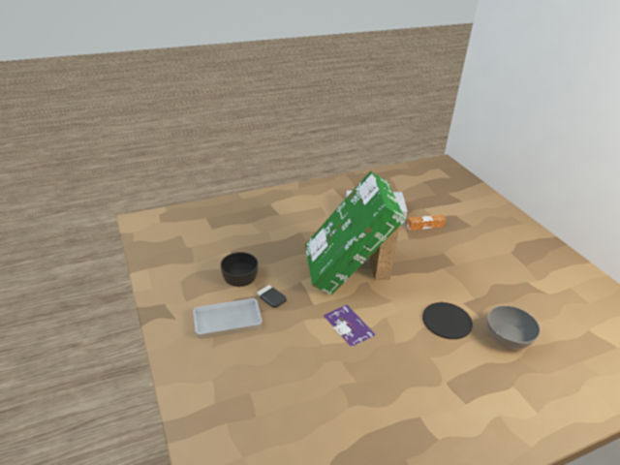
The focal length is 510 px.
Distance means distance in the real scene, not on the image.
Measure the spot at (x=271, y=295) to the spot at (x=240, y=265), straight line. 10.7 cm
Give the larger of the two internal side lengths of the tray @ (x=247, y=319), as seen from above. 10.6 cm
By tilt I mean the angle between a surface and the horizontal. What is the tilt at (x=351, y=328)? 0 degrees
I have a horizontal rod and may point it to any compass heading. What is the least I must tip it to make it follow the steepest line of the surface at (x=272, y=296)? 1 degree
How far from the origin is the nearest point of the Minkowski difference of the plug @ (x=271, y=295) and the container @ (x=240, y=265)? 3.0 cm
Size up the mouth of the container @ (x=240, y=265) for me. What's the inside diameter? 6.8 cm
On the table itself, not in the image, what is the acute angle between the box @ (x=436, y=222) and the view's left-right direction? 12 degrees
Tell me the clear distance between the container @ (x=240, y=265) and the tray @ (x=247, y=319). 4.4 cm
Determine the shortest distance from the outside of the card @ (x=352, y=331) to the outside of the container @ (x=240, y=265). 15.5 cm
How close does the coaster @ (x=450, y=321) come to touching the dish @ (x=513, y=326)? 2.5 cm
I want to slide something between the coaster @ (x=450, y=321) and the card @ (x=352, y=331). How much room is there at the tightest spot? 9.4 cm
